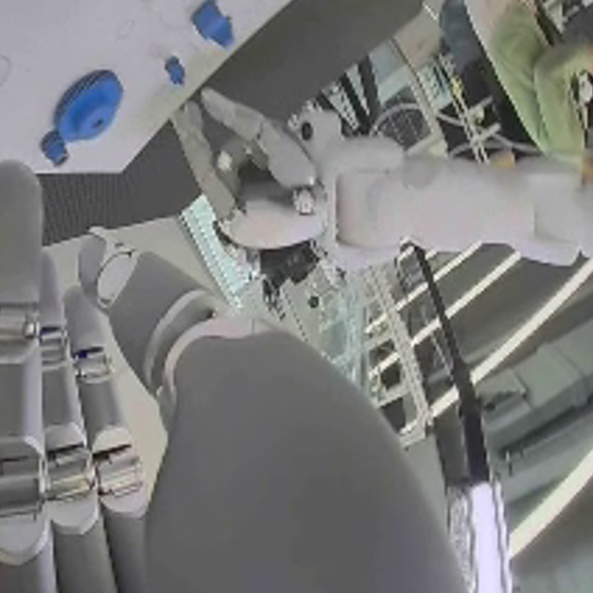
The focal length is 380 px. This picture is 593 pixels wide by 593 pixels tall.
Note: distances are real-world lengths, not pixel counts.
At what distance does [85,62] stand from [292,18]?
24.9 cm

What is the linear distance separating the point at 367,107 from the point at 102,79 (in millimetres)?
665

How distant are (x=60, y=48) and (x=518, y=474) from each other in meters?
2.649

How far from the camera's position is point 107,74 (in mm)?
252

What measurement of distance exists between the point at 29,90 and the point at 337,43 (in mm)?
458

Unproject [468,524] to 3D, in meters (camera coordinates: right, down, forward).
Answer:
(0.315, 0.294, 0.585)

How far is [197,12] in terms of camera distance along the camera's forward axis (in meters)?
0.268

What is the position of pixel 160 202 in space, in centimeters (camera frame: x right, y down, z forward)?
(-25.5, -15.2, 69.5)

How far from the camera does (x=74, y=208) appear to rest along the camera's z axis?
0.424 metres

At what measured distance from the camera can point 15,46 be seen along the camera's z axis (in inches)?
6.52

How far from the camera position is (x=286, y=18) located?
386mm

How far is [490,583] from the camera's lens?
1.663 feet

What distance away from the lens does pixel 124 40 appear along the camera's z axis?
9.48 inches

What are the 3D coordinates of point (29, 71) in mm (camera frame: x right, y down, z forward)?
(-161, -128, 190)

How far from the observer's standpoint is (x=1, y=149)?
0.223m

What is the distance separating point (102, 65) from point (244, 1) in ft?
0.440

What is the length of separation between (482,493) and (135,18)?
721 millimetres

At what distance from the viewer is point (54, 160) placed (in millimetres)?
265
